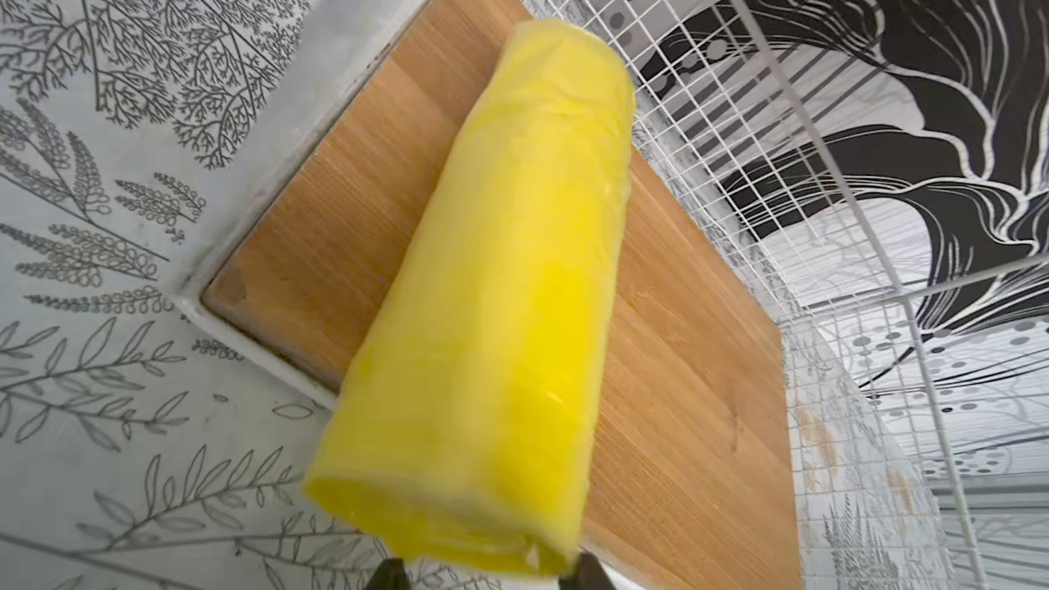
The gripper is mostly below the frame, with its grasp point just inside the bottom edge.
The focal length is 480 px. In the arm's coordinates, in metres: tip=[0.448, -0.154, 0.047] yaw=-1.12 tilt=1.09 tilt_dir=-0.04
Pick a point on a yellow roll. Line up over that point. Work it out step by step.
Yellow roll: pixel (489, 397)
Spot straight below the gripper: (481, 575)
Gap right in the picture ~ -0.016 m
Gap up in the picture ~ 0.028 m
Picture right, in the arm's axes = (cos(yaw), sin(yaw)) = (cos(-1.12), sin(-1.12)) = (0.436, -0.900)
Picture up, in the arm's axes = (-sin(yaw), cos(yaw)) = (0.900, 0.436)
Move = gap right * picture right + gap up * picture up = -0.016 * (0.436, -0.900) + 0.028 * (0.900, 0.436) = (0.018, 0.027) m
New position = tip + move = (0.448, -0.154) + (0.018, 0.027) = (0.466, -0.127) m
Length of the move = sqrt(0.018**2 + 0.027**2) = 0.032 m
Lined up already (within 0.02 m)? 0.032 >= 0.02, so no
